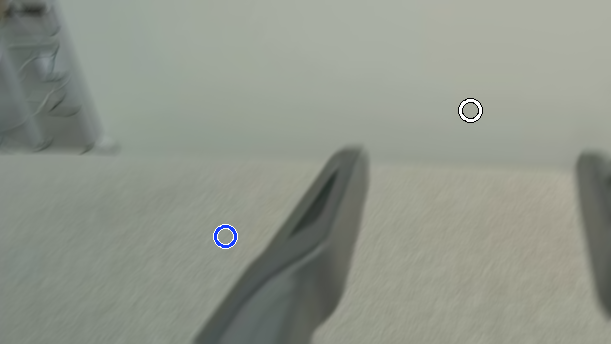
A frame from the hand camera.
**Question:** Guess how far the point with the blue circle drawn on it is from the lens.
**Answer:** 42.9 centimetres

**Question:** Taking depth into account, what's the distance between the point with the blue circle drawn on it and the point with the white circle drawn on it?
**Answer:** 38.3 centimetres

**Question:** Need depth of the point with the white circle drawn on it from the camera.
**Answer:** 66.8 centimetres

